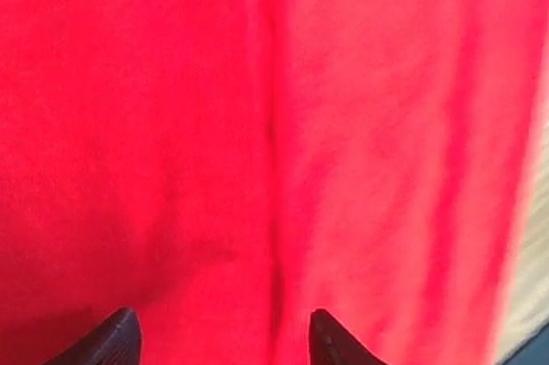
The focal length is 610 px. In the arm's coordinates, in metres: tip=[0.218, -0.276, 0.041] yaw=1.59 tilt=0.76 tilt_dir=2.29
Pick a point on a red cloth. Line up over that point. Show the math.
Red cloth: at (219, 97)
Where the gripper would land: (174, 287)
Gap right in the image: about 0.015 m
Gap up in the image: about 0.050 m
Image right, in the arm's axes = (cos(yaw), sin(yaw)) = (cos(1.59), sin(1.59)) = (-0.019, 1.000)
Image up, in the arm's axes = (-sin(yaw), cos(yaw)) = (-1.000, -0.019)
Move = gap right * image right + gap up * image up = 0.015 * (-0.019, 1.000) + 0.050 * (-1.000, -0.019) = (-0.050, 0.014) m
Goal = tip + move = (0.218, -0.276) + (-0.050, 0.014) = (0.168, -0.262) m
Distance to move = sqrt((-0.050)^2 + 0.014^2) = 0.052 m
Lined up before the move (within 0.02 m)? 0.052 >= 0.02, so no
